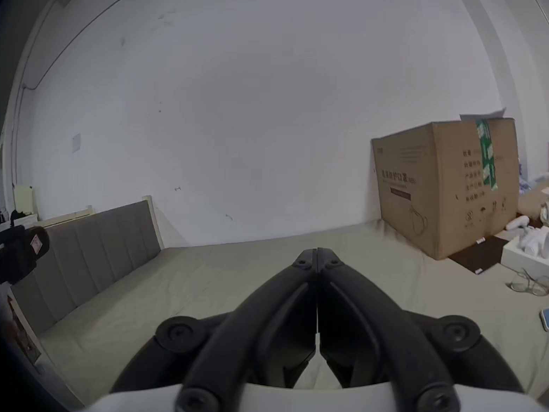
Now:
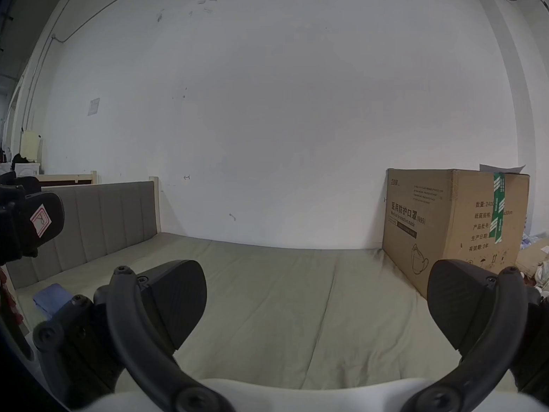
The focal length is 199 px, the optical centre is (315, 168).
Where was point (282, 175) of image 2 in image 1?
[268, 166]
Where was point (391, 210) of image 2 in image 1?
[383, 178]
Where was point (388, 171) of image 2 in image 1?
[372, 141]
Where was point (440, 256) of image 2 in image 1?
[437, 212]
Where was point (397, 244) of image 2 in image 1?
[395, 211]
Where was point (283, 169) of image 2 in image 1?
[269, 160]
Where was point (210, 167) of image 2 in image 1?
[198, 173]
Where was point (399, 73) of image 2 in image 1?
[365, 45]
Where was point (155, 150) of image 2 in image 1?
[143, 169]
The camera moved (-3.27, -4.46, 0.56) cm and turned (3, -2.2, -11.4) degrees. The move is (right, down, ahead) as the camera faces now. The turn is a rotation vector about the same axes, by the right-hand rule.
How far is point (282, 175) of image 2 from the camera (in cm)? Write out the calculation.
In image 1: (268, 166)
Lens distortion: small
With the camera's turn undone = (268, 166) rotated by (-3, 2.2, 11.4) degrees = (276, 168)
Disparity in y = 168 - 175 = -7 px, too small to triangulate
Depth by eye ≈ 113.9 cm
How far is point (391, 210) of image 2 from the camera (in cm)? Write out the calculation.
In image 1: (383, 178)
Lens distortion: small
With the camera's turn undone = (383, 178) rotated by (-3, 2.2, 11.4) degrees = (388, 203)
Disparity in y = 203 - 210 = -7 px, too small to triangulate
Depth by eye ≈ 106.5 cm
